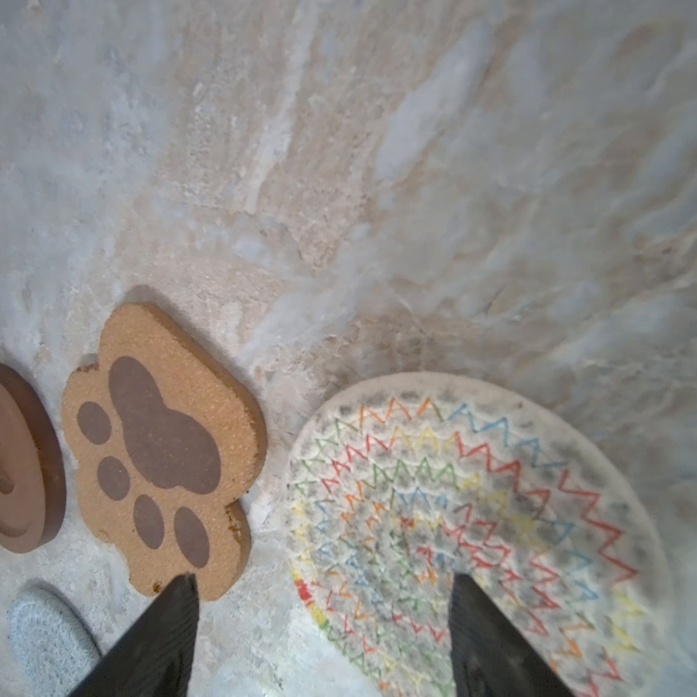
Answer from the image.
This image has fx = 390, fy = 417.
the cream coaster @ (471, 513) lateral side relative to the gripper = Right
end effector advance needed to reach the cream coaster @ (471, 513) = 0.02 m
